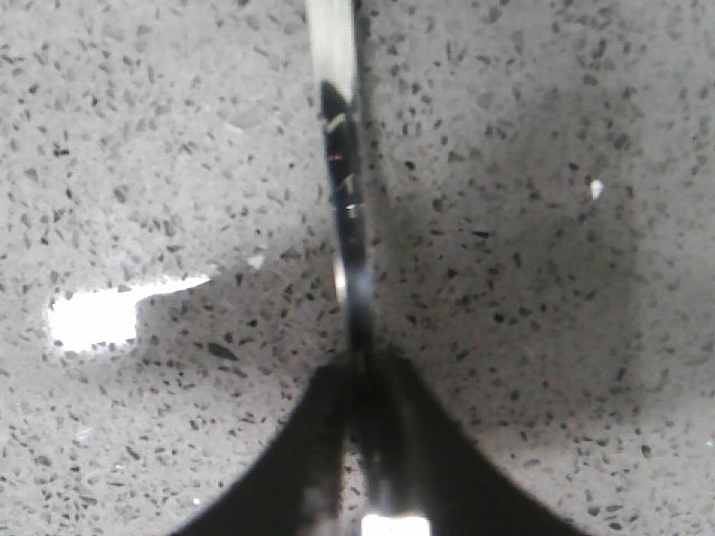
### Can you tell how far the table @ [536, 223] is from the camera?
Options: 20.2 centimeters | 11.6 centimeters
11.6 centimeters

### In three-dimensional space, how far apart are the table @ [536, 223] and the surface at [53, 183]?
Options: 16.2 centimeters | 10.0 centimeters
10.0 centimeters

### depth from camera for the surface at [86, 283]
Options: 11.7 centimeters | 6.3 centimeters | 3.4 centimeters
11.7 centimeters

